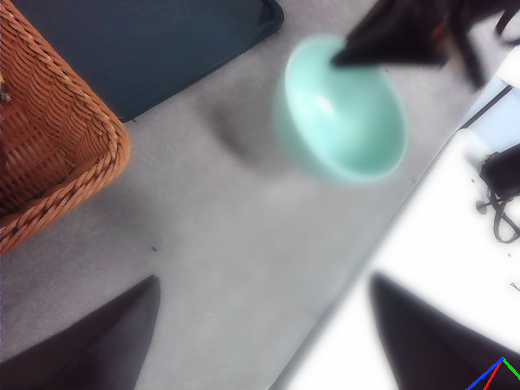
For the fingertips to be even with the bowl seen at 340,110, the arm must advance 26.4 centimeters.
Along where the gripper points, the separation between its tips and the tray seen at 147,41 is 30.0 centimeters.
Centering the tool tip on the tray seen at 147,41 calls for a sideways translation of 12.1 centimeters left.
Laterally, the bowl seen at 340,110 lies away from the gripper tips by 7.2 centimeters right.
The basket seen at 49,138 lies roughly 26.2 centimeters from the fingertips.
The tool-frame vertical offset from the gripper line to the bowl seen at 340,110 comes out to 2.3 centimeters up.
